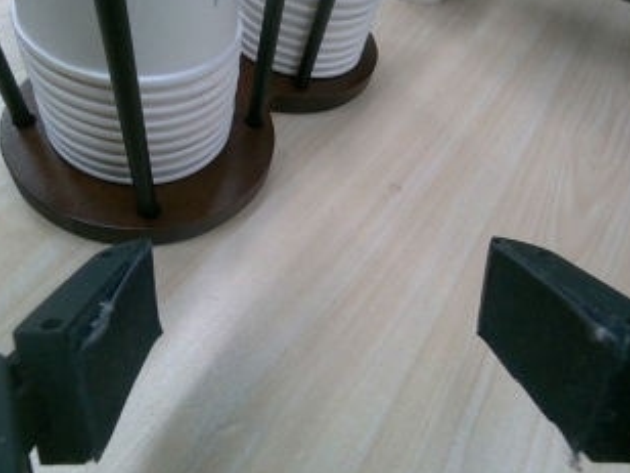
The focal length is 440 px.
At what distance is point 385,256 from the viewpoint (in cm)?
18.3

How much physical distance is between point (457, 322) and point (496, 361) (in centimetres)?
1.9

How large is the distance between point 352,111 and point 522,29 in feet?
0.637

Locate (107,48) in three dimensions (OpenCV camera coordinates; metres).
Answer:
(-0.047, -0.043, 0.096)

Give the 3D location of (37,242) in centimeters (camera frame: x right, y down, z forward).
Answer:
(-9.7, 0.2, 14.6)

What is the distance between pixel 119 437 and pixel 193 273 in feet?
0.187

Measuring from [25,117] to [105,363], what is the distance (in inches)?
5.23

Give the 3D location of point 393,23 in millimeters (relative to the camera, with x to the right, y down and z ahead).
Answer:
(51, -140, 296)

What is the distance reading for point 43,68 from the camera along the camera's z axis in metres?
0.124

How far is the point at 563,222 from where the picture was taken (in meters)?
0.224

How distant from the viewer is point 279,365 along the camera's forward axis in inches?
5.72

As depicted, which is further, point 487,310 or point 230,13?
point 230,13

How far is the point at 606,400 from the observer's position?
68mm

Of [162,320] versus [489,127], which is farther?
[489,127]

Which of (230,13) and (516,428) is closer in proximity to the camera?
(230,13)

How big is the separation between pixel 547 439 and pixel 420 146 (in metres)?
0.137

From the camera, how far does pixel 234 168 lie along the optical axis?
0.174 metres

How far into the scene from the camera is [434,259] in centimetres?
18.9

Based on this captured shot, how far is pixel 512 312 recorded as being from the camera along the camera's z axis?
0.291 ft

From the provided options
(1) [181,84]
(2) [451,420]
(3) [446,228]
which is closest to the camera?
(1) [181,84]

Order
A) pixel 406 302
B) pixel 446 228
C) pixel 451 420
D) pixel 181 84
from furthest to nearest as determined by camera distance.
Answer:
pixel 446 228 → pixel 406 302 → pixel 451 420 → pixel 181 84

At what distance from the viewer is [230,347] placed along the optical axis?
144mm

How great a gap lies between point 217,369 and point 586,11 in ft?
1.414
